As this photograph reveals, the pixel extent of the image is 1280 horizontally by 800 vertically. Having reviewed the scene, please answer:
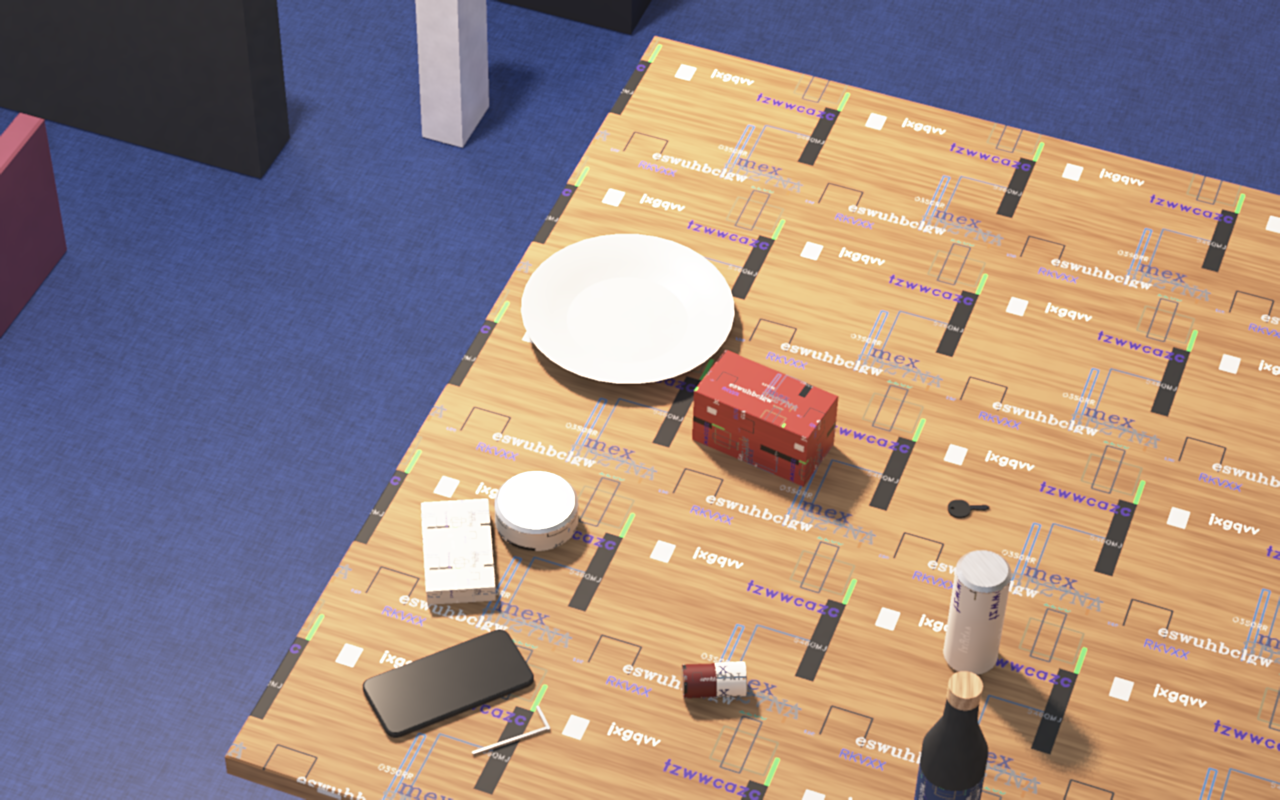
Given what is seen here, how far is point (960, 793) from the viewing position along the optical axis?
2.568 m

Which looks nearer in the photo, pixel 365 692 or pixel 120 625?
pixel 365 692

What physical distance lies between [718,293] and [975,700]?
773mm

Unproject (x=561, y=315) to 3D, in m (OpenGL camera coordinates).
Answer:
(-0.086, 0.092, -3.129)

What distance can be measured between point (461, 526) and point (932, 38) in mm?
2270

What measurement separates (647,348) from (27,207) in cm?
158.1

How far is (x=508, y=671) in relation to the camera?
9.136 ft

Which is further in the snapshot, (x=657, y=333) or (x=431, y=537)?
(x=657, y=333)

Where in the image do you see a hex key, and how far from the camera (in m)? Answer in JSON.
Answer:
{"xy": [519, 737], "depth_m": 2.736}

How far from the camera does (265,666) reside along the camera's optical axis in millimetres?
3954

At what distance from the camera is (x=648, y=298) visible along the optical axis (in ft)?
10.343

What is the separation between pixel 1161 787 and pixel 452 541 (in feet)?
2.425

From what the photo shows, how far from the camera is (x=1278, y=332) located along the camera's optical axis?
3.139 metres

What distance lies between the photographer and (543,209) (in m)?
4.607

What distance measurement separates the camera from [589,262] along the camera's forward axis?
10.424 ft

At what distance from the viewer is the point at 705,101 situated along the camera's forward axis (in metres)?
3.391

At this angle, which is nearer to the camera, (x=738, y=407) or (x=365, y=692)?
(x=365, y=692)

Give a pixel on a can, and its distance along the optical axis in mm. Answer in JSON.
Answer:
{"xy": [536, 511], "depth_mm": 2893}

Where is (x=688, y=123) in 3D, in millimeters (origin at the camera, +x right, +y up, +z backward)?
(57, 325, -3363)
